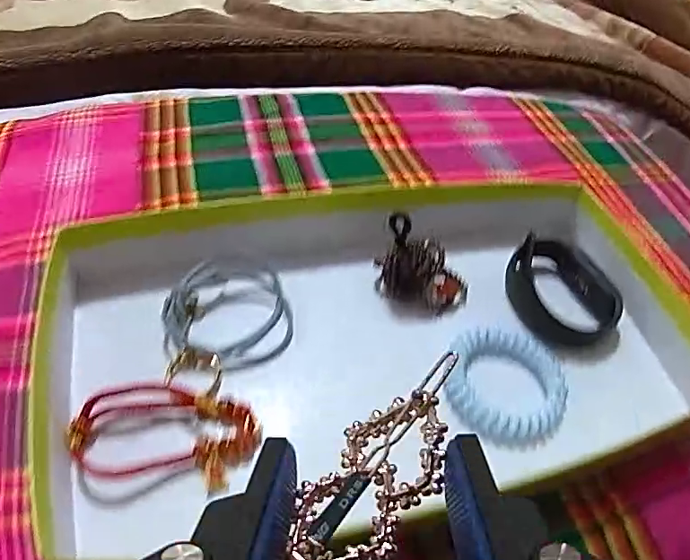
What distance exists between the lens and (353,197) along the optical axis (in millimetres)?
258

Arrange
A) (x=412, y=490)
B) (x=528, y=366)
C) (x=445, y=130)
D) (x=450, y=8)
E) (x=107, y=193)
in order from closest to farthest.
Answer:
(x=412, y=490)
(x=528, y=366)
(x=107, y=193)
(x=445, y=130)
(x=450, y=8)

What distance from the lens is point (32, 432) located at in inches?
5.88

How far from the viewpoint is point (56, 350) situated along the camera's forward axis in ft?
0.630

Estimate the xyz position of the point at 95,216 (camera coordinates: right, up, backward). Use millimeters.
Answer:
(-134, 35, -275)

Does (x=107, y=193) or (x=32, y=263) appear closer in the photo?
(x=32, y=263)

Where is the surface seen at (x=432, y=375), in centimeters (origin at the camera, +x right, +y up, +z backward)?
(3.6, -3.9, -22.4)

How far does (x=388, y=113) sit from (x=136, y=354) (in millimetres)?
251

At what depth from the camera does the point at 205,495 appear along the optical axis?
17.5 centimetres

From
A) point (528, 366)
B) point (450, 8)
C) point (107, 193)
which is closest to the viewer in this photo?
point (528, 366)

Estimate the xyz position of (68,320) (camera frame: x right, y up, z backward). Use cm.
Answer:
(-11.8, -1.6, -21.5)

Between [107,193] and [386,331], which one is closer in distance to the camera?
[386,331]

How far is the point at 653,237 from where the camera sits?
320 mm

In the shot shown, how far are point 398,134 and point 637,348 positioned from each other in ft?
0.675

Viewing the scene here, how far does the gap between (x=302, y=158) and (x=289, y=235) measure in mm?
90

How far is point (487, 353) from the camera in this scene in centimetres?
23.2

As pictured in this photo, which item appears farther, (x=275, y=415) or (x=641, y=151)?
(x=641, y=151)

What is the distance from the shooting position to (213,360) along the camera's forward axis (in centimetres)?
21.3

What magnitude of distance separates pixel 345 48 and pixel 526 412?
0.410 metres

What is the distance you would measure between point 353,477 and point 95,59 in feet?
1.527

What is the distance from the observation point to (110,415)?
0.191m

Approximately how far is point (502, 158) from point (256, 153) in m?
0.164

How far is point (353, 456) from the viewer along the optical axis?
0.128 m
